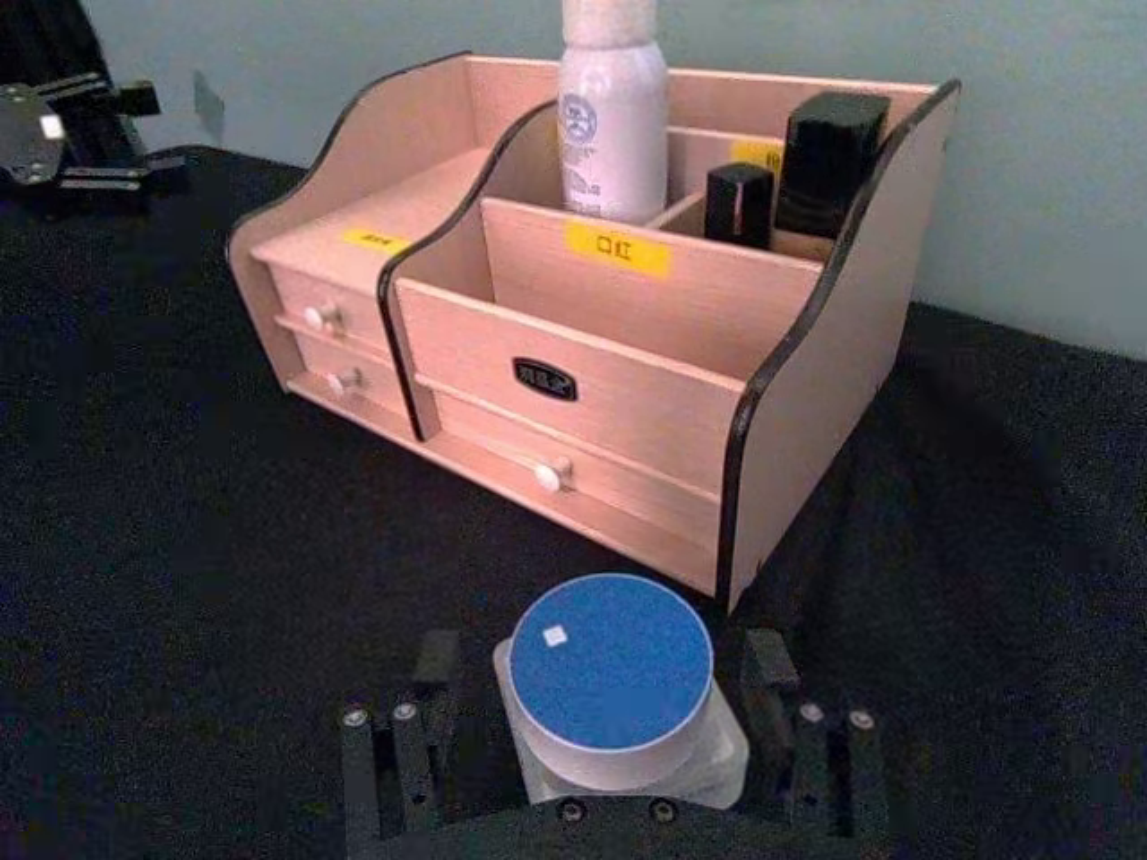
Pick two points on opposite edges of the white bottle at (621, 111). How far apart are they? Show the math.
Real size ~ 4.3 cm
Endpoints: (560, 111), (667, 111)
Size in the image = 667 - 560 = 107 px
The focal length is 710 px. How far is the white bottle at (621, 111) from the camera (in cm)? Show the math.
Distance = focal length * real size / size in the image = 710 * 4.3 / 107 = 28.5 cm
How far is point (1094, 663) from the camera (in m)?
0.228
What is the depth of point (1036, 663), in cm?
23.0
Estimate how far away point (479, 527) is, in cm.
30.4
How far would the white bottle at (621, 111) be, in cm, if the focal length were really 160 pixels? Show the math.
Distance = focal length * real size / size in the image = 160 * 4.3 / 107 = 6.4 cm
